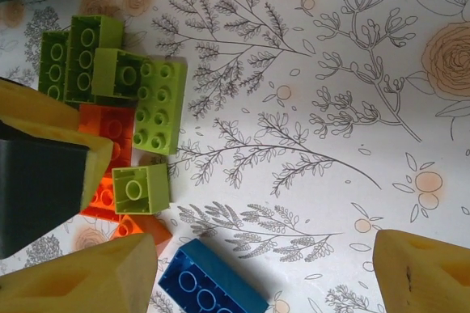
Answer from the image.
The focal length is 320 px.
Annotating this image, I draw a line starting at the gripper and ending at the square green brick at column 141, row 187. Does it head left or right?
Left.

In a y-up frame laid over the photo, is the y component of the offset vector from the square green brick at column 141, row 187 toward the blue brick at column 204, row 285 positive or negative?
Negative.

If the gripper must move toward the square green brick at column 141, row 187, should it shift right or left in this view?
Left.

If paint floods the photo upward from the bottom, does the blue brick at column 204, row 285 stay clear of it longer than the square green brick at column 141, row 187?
No.

